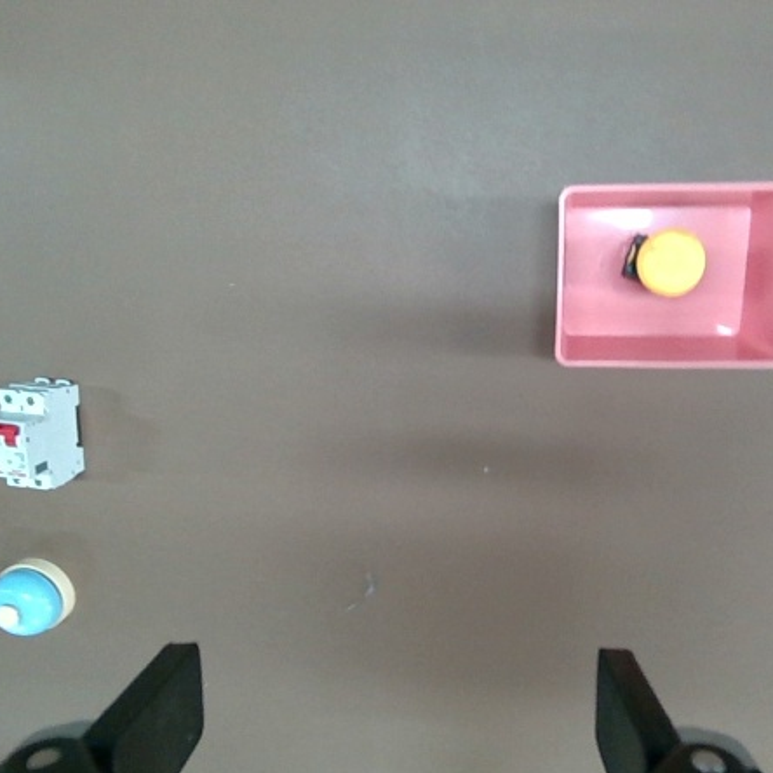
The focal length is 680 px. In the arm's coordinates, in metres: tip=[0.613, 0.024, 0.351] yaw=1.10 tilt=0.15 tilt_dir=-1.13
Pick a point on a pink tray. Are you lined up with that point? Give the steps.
Pink tray: pixel (733, 322)
Spot straight below the gripper: (475, 387)
Error right in the image ≈ 0.186 m
Error up in the image ≈ 0.050 m
Image right, in the arm's axes = (cos(yaw), sin(yaw)) = (cos(1.10), sin(1.10)) = (0.454, 0.891)
Image up, in the arm's axes = (-sin(yaw), cos(yaw)) = (-0.891, 0.454)
Move = error right × image right + error up × image up = 0.186 × (0.454, 0.891) + 0.050 × (-0.891, 0.454) = (0.040, 0.188) m
Target = tip + move = (0.613, 0.024) + (0.040, 0.188) = (0.653, 0.212) m
Length of the move = √(0.040² + 0.188²) = 0.192 m
Lined up (within 0.02 m)? 0.192 ≥ 0.02, so no
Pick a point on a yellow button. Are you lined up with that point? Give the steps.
Yellow button: pixel (672, 256)
Spot straight below the gripper: (475, 387)
Error right in the image ≈ 0.120 m
Error up in the image ≈ 0.096 m
Image right, in the arm's axes = (cos(yaw), sin(yaw)) = (cos(1.10), sin(1.10)) = (0.454, 0.891)
Image up, in the arm's axes = (-sin(yaw), cos(yaw)) = (-0.891, 0.454)
Move = error right × image right + error up × image up = 0.120 × (0.454, 0.891) + 0.096 × (-0.891, 0.454) = (-0.031, 0.151) m
Target = tip + move = (0.613, 0.024) + (-0.031, 0.151) = (0.582, 0.175) m
Length of the move = √((-0.031)² + 0.151²) = 0.154 m
Lined up (within 0.02 m)? 0.154 ≥ 0.02, so no
